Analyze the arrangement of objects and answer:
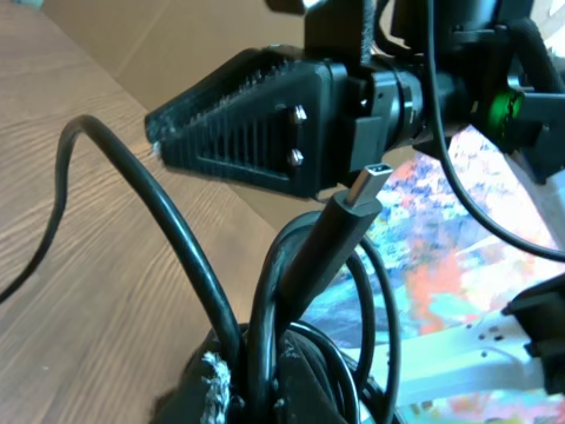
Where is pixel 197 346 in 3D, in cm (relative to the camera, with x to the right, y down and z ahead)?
(-12.2, 19.2, 53.7)

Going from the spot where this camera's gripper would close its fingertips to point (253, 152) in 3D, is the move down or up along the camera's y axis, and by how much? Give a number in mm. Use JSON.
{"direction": "up", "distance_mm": 62}

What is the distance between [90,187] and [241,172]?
483mm

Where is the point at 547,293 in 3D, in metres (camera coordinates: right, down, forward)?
(0.257, 0.079, 0.384)

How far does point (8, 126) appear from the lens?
528mm

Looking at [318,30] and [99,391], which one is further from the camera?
[99,391]

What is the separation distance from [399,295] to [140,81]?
0.846 meters

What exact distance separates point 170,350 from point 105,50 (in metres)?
0.685

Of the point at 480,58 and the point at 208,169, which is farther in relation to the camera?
the point at 480,58

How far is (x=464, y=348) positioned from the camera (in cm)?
38.4

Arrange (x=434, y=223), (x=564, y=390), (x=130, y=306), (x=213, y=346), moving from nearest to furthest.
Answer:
(x=213, y=346) → (x=564, y=390) → (x=130, y=306) → (x=434, y=223)

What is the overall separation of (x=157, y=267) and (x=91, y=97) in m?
0.398

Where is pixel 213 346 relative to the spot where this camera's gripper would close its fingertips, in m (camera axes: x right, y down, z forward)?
(-0.008, -0.006, -0.016)

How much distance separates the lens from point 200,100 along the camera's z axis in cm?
19.3

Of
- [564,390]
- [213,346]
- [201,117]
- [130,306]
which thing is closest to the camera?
[213,346]

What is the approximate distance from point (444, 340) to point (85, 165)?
563 mm

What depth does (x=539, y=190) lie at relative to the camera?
0.913 ft

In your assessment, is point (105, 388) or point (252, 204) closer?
point (105, 388)

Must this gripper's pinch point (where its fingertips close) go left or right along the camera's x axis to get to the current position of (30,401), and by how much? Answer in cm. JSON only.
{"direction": "left", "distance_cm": 22.9}

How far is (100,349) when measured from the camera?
425 millimetres

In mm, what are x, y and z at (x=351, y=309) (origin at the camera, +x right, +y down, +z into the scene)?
(190, 271, 1082)

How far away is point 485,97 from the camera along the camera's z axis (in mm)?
237

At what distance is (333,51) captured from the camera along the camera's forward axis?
0.192 metres

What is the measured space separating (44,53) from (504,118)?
2.633 feet

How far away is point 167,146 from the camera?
164mm

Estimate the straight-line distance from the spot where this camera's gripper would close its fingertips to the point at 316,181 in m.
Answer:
0.111

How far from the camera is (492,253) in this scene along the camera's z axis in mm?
968
